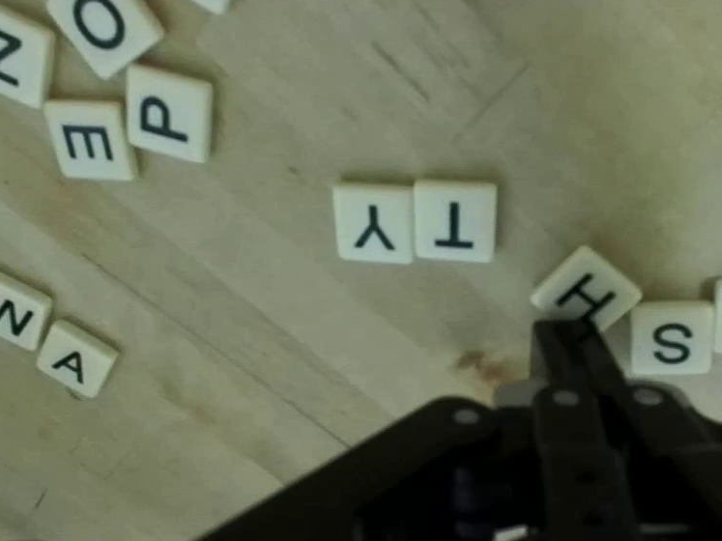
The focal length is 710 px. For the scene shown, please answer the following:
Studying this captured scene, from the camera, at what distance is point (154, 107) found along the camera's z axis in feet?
0.541

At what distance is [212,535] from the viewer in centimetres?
9.3

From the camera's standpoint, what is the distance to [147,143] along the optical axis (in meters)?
0.170

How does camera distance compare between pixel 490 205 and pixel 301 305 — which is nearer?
pixel 490 205

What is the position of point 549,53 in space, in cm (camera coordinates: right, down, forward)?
(3.8, -4.4, 14.1)

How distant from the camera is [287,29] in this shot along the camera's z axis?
15.3 centimetres

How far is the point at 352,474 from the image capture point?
103 mm

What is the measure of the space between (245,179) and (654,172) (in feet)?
0.305

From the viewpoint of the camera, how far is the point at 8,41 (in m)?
0.166

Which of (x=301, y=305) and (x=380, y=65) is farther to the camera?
(x=301, y=305)

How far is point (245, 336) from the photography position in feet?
0.638

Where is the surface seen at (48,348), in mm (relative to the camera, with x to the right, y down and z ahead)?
(-87, 22, 208)

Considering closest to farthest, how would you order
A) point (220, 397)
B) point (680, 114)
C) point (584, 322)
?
point (680, 114) < point (584, 322) < point (220, 397)

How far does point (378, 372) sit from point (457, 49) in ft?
0.282

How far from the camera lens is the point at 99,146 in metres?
0.173

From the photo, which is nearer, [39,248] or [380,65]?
[380,65]

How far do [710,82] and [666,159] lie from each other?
0.68 inches

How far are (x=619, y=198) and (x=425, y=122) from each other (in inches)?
1.79

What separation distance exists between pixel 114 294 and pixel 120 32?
7.1 centimetres

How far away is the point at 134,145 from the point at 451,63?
7.8 centimetres

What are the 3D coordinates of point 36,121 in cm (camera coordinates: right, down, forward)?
(-7.6, -3.5, 17.9)

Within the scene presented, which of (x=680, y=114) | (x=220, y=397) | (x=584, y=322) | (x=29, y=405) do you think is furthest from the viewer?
(x=29, y=405)

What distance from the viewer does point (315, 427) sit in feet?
0.670
